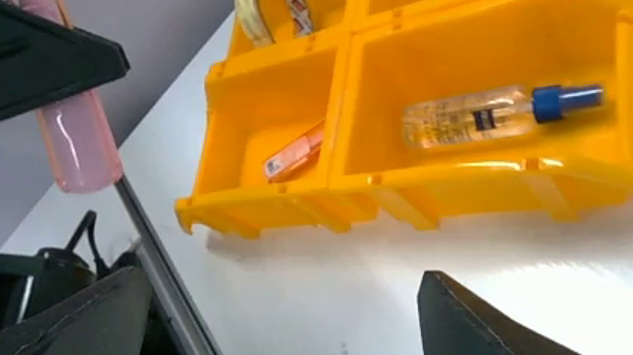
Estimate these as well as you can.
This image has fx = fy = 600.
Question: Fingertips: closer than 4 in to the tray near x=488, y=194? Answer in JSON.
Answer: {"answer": false}

